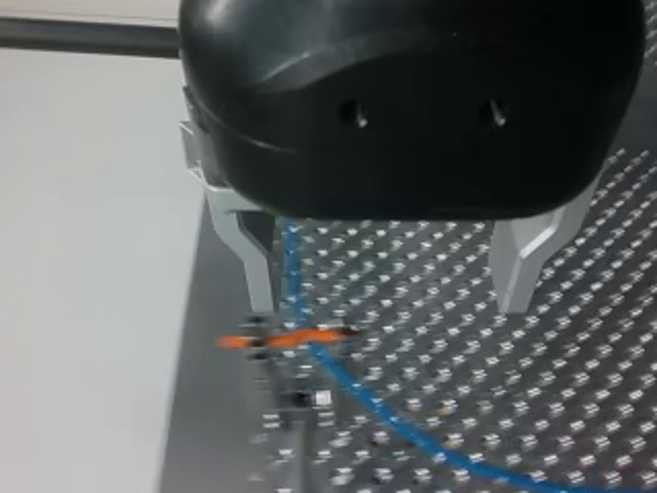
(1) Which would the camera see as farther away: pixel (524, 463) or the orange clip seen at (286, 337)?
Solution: pixel (524, 463)
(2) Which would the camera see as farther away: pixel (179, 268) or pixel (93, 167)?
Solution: pixel (93, 167)
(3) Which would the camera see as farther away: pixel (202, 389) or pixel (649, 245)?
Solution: pixel (649, 245)
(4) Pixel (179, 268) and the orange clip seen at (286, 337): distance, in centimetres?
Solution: 24.3
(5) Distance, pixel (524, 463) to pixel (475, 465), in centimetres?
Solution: 2.8
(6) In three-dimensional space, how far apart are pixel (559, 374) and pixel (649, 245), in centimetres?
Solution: 13.8
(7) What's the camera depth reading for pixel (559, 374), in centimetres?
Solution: 36.1
